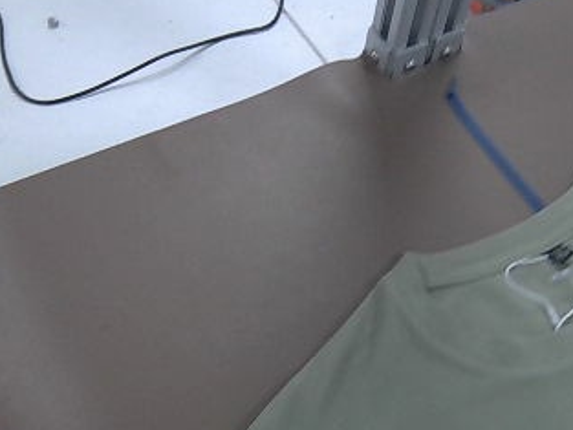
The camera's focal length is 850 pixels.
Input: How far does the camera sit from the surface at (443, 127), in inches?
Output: 22.9 in
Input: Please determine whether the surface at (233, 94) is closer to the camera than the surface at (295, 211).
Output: No
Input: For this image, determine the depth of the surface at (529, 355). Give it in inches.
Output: 18.8 in
